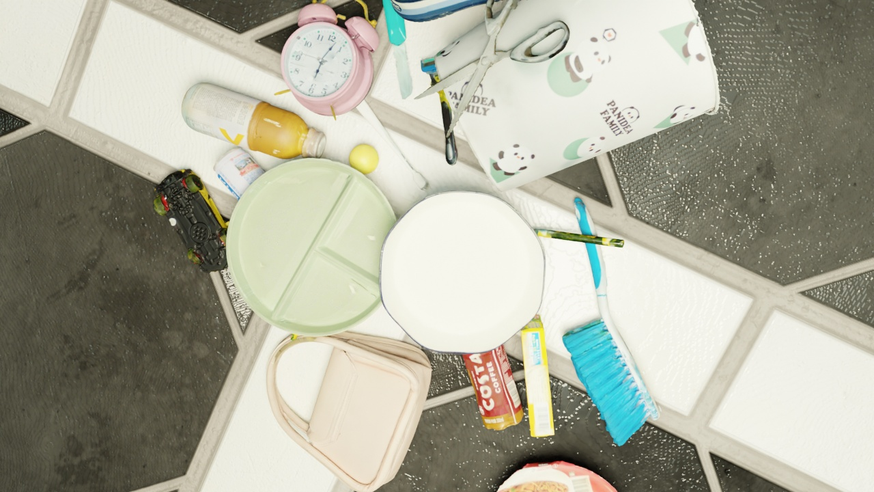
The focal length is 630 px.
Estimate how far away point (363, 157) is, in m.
0.821
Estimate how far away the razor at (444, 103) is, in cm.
83.0
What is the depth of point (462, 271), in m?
0.751
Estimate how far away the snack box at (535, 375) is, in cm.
82.3
